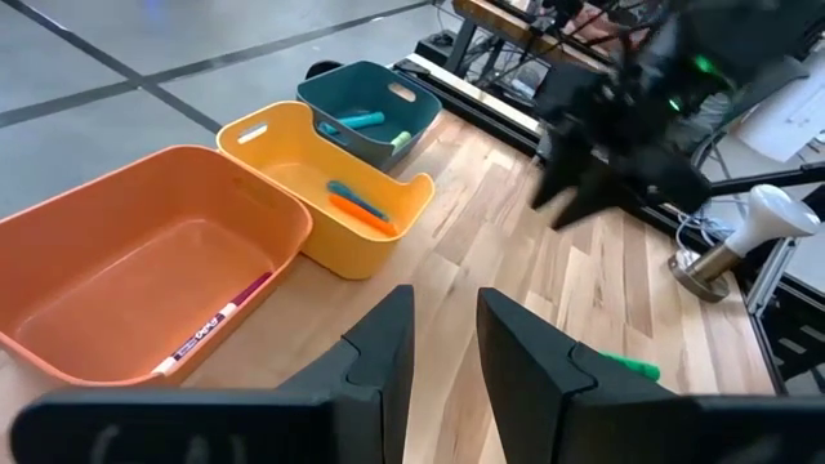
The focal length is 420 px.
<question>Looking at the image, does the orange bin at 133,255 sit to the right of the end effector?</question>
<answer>nope</answer>
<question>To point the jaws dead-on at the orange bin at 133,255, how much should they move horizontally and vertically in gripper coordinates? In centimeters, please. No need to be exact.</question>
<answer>25 centimeters left; 8 centimeters down</answer>
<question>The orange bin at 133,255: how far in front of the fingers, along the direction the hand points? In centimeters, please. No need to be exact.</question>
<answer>23 centimeters</answer>
